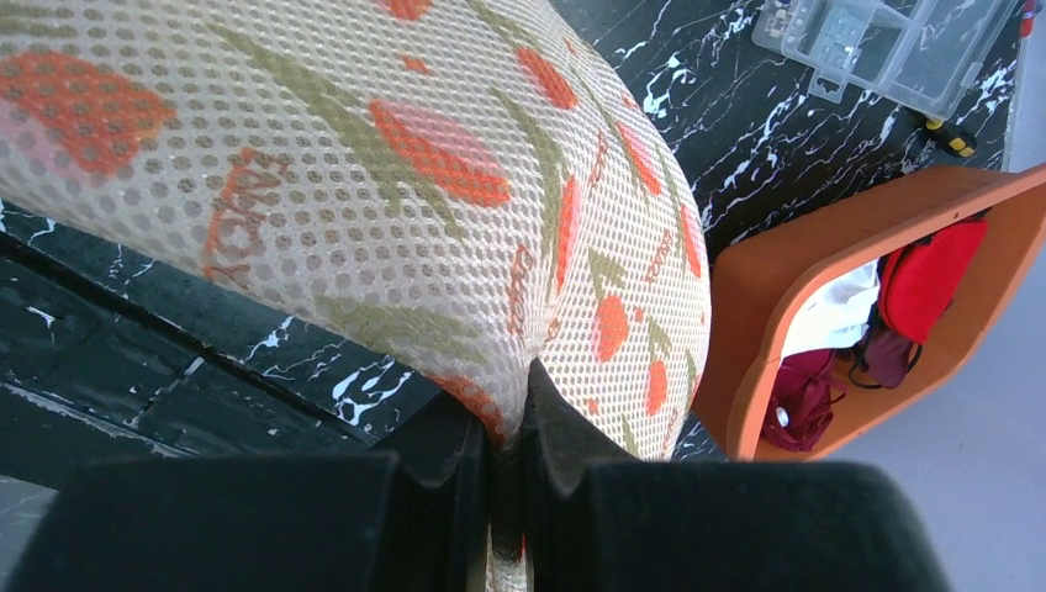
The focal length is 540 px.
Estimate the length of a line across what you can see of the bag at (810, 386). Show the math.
Real size ≈ 11.5 cm
Edge pixels: (789, 449), (823, 349)
Apparent size = sqrt((823 - 789)^2 + (449 - 349)^2) = 106 px
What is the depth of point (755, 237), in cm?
48.2
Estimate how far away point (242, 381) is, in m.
0.341
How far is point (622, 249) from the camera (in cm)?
16.8
